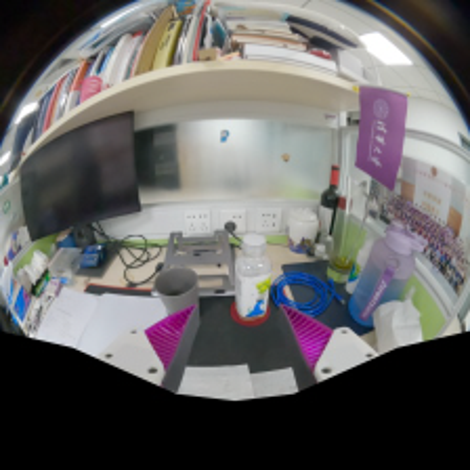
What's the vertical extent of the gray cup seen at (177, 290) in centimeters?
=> 10.4 centimeters.
